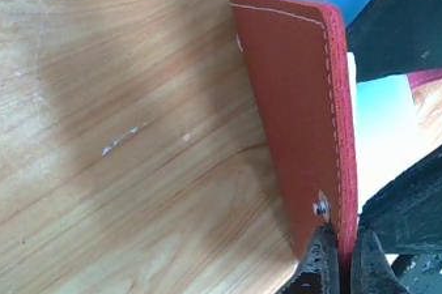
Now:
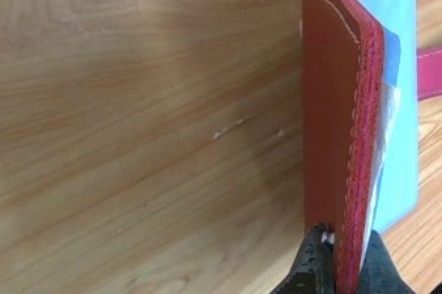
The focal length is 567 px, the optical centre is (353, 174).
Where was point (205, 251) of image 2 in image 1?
[108, 282]
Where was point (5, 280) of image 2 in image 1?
out of view
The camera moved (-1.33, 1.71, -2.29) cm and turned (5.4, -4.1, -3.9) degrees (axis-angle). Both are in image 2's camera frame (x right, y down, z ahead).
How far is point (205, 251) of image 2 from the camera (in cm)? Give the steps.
Match in image 1: (108, 282)
Lens distortion: small
Without the rotation = (108, 282) rotated by (-5.4, 4.1, 3.9) degrees = (142, 319)
Disparity in y = 319 − 251 = 68 px
Pixels from centre = 319 − 174 = 145 px
Depth = (focal length × move down − pixels from centre × move ahead) ÷ disparity = (567 × 1.71 − 145 × (-2.29)) ÷ 68 = (969.57 − (-332.05)) ÷ 68 = 1301.62 ÷ 68 = 19.1 cm
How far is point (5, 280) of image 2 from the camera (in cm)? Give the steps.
Match in image 1: out of view, so can't triangulate
Estimated depth ≈ 15.3 cm
